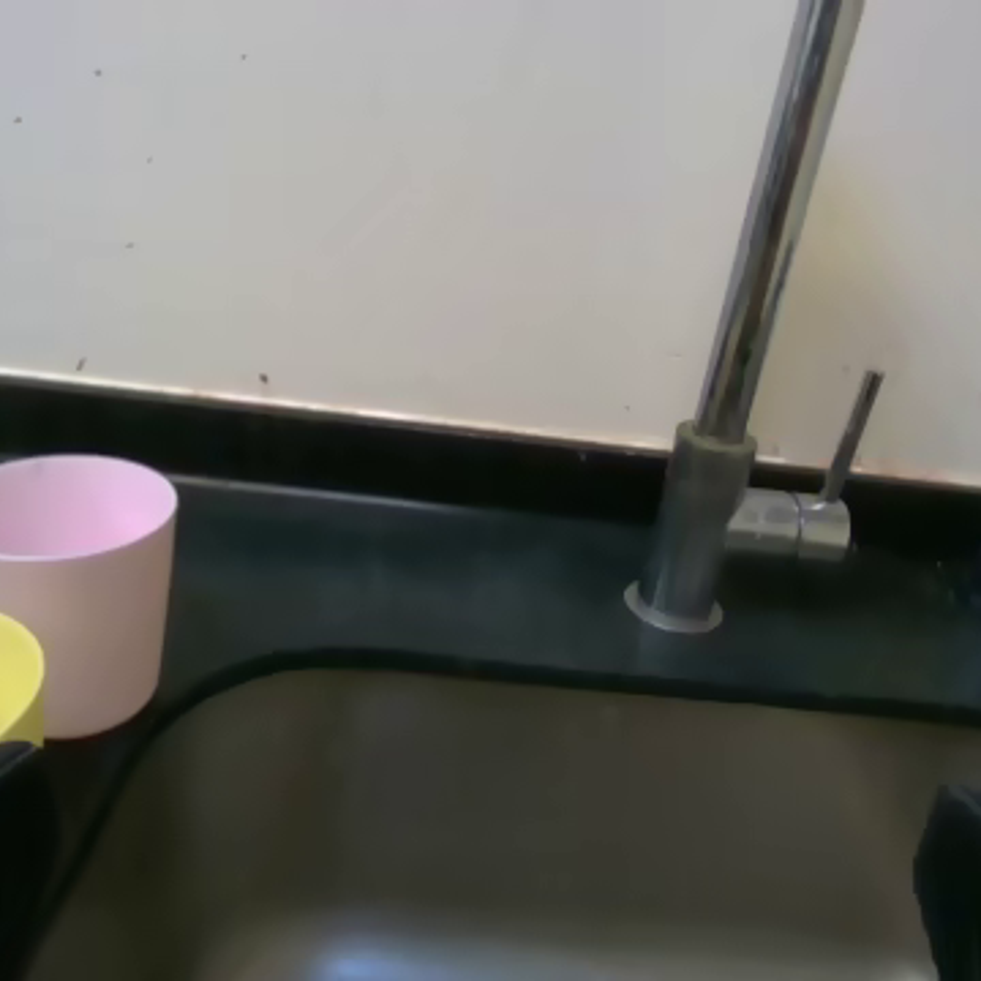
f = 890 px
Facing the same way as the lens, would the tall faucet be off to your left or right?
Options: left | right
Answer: right
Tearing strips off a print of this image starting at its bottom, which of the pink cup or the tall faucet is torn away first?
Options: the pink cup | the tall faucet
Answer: the pink cup
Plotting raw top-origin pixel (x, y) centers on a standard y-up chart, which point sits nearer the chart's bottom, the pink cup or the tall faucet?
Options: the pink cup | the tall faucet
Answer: the tall faucet
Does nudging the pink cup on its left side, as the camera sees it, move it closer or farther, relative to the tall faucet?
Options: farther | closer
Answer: closer
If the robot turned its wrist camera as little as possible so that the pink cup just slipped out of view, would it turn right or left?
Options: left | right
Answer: right
